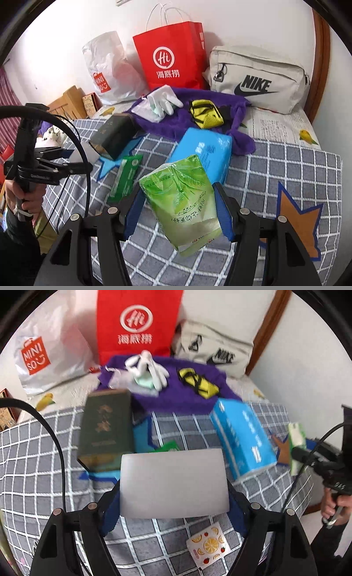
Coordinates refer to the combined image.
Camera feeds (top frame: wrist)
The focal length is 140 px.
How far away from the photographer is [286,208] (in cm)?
16.7

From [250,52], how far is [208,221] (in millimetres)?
460

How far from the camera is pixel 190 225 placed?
9.2 centimetres

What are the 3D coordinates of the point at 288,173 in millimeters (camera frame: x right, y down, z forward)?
(221, 48, 205)

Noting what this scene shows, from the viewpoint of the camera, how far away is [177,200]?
9.6cm

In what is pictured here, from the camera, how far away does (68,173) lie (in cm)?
14.4

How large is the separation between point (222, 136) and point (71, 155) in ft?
0.945

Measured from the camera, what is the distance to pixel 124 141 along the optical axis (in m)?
0.338

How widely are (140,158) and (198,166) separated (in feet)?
0.722

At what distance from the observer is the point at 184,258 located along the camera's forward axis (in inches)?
5.95

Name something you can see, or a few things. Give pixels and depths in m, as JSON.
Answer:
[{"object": "flat green wipes pack", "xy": [127, 176], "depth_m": 0.277}, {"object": "green tissue pack", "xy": [182, 204], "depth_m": 0.095}, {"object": "blue tissue pack", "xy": [204, 154], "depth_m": 0.209}]

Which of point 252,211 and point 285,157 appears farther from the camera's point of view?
point 285,157

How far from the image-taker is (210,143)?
0.726 feet

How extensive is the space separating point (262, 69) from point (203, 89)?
0.688 ft

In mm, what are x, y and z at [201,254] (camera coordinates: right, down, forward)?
(32, 146, 147)

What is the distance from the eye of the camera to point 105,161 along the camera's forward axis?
0.323 metres

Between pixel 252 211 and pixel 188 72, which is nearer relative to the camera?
pixel 252 211
